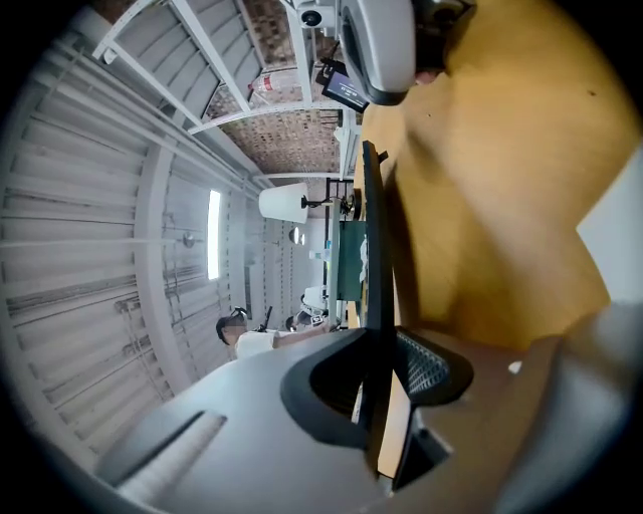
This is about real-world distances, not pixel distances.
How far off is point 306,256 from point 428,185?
3.325 metres

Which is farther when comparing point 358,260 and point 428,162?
point 358,260

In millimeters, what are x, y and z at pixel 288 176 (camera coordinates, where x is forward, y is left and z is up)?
(2714, 663, 1531)

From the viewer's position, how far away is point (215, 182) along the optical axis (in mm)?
2019

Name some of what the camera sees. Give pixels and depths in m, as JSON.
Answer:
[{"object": "keyboard", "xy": [377, 252], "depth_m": 0.110}]

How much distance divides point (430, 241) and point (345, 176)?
1.764 meters

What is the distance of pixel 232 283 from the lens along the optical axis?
2.482 m

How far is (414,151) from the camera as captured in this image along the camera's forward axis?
0.520ft

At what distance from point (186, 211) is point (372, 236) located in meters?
2.419

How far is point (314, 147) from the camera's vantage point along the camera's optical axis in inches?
79.57

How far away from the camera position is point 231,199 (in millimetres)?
2406

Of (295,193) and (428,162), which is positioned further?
(295,193)

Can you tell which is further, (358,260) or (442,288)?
(358,260)

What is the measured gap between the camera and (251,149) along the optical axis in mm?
1987

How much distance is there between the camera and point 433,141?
118mm

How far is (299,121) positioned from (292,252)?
2.565 m

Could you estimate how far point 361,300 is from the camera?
442 millimetres

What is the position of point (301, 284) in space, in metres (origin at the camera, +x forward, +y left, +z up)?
(3.486, 0.494, -0.696)
